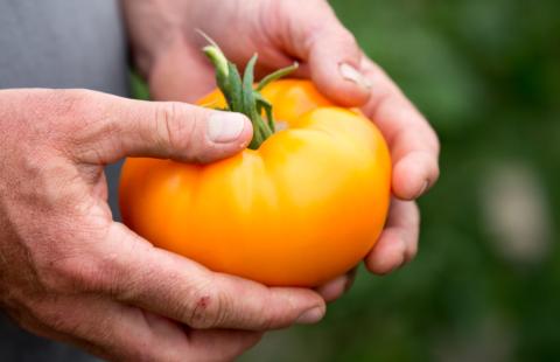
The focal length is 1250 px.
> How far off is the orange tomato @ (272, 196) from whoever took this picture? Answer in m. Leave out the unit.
0.472
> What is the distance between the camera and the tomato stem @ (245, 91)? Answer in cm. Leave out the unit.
48.7
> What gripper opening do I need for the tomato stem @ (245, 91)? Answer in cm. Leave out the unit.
3.3
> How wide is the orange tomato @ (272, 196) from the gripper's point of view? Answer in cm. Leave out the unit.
10.3
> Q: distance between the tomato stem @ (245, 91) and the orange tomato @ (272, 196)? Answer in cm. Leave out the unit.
4.5
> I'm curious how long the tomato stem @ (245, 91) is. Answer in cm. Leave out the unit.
4.9
